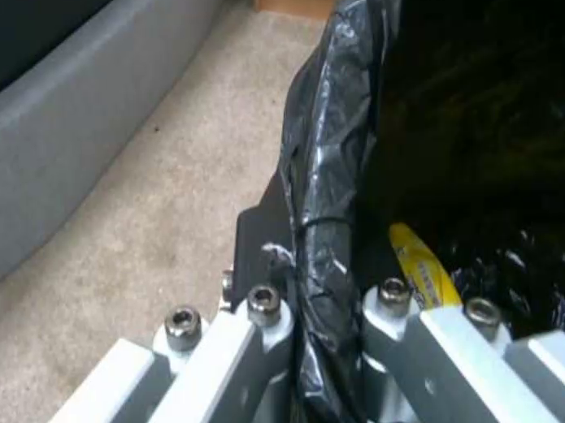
[request] Find the depth of point [146, 79]. Give it in centimetres. Roughly is fine. Just the number.
[reply] 70
[request] Of point [33, 174] and point [171, 34], which sits deeper in the scene?
[reply] point [171, 34]
[request] farther from camera: point [285, 45] or point [24, 347]?
[reply] point [285, 45]
